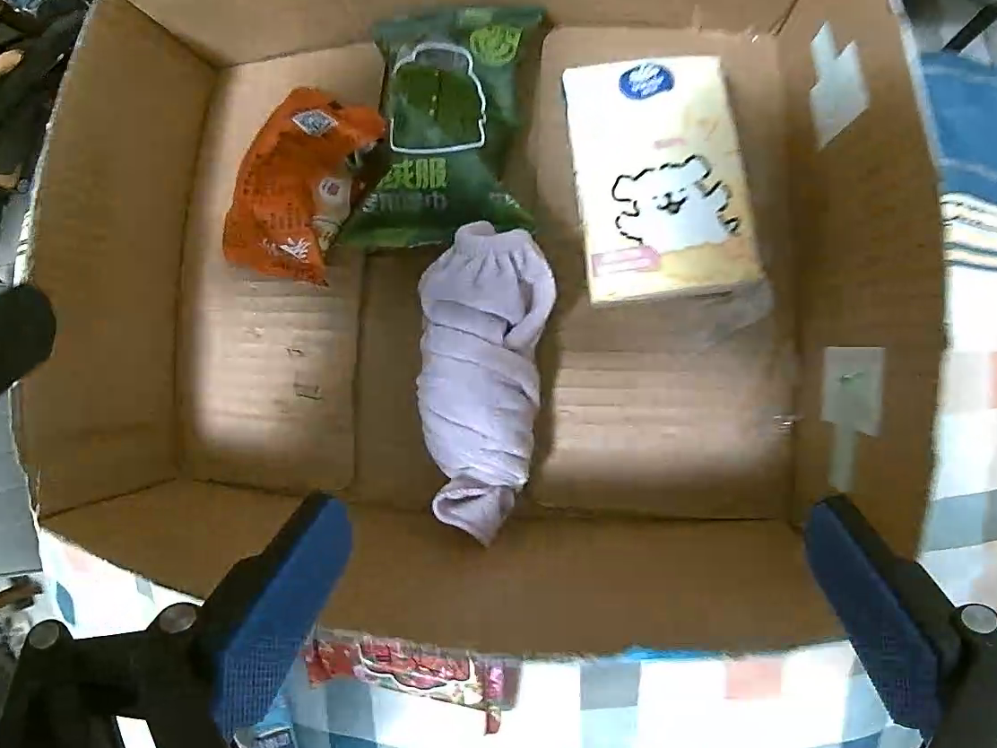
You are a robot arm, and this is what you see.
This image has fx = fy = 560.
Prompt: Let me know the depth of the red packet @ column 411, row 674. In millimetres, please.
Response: 228 millimetres

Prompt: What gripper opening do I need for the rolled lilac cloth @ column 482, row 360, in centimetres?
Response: 4.7 centimetres

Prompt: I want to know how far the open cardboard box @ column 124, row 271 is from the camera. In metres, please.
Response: 0.208 metres

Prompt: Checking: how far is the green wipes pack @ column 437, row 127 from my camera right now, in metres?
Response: 0.203 metres

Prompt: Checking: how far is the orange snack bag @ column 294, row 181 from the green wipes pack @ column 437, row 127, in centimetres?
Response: 6.9 centimetres

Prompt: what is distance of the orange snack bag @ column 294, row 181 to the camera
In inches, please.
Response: 8.3 inches

